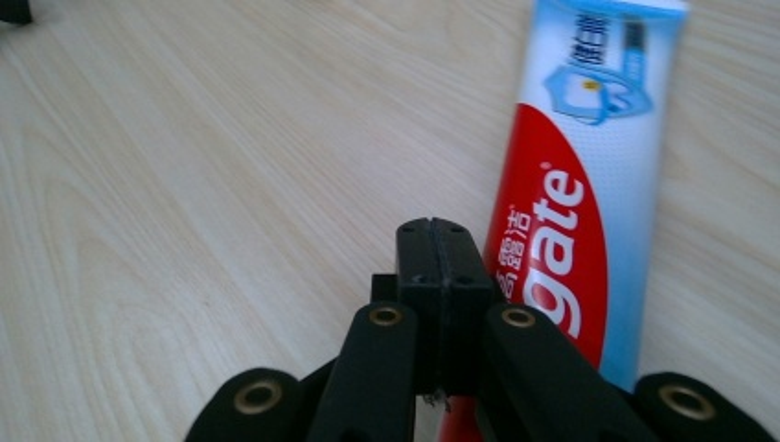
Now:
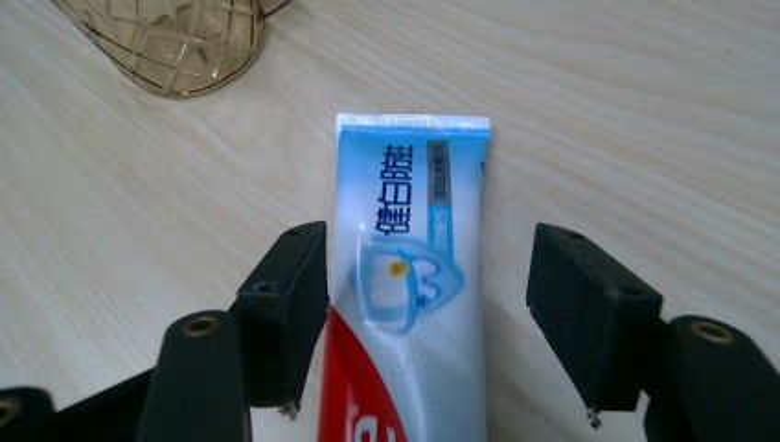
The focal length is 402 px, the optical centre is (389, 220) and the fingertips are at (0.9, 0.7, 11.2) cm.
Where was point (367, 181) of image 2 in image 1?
[563, 26]
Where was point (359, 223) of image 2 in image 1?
[555, 49]
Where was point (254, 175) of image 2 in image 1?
[420, 50]
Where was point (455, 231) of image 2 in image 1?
[647, 68]
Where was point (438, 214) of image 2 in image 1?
[632, 56]
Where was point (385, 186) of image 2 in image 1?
[581, 31]
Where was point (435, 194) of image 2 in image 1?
[629, 43]
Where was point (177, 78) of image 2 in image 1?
out of view
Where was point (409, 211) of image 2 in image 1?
[604, 51]
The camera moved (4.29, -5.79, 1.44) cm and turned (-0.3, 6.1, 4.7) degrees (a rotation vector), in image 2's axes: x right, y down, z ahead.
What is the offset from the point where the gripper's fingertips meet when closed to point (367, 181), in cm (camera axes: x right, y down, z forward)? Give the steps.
Same point in image 1: (563, 26)
Lens distortion: small
Without the rotation = (563, 26) rotated by (0.3, -6.1, -4.7) degrees = (499, 19)
Disparity in y = 19 - 181 = -162 px
Pixels from centre = 19 - 220 = -201 px
Depth = (focal length · move down - pixels from centre · move ahead) / disparity = (402 · (-5.79) - (-201) · 1.44) / (-162) = (-2327.58 - (-289.44)) / (-162) = -2038.14 / (-162) = 12.6 cm
Right of the camera = (x - centre x) · depth / focal length = (367 - 389) · 12.6 / 402 = -0.7 cm
Down from the camera = (y - centre y) · depth / focal length = (181 - 220) · 12.6 / 402 = -1.2 cm
From the fingertips = (right, down, depth) - fingertips = (-0.7, -1.2, 12.6) - (0.9, 0.7, 11.2) = (-1.6, -1.9, 1.4) cm
Between the fingers? no
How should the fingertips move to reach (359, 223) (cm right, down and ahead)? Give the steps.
Same point in image 1: (555, 49)
Lens distortion: small
Without the rotation = (555, 49) rotated by (0.3, -6.1, -4.7) degrees = (493, 42)
Disparity in y = 42 - 223 = -181 px
Pixels from centre = 42 - 220 = -178 px
Depth = (focal length · move down - pixels from centre · move ahead) / disparity = (402 · (-5.79) - (-178) · 1.44) / (-181) = (-2327.58 - (-256.32)) / (-181) = -2071.26 / (-181) = 11.4 cm
Right of the camera = (x - centre x) · depth / focal length = (359 - 389) · 11.4 / 402 = -0.9 cm
Down from the camera = (y - centre y) · depth / focal length = (223 - 220) · 11.4 / 402 = 0.1 cm
From the fingertips = (right, down, depth) - fingertips = (-0.9, 0.1, 11.4) - (0.9, 0.7, 11.2) = (-1.8, -0.6, 0.2) cm
Between the fingers? yes
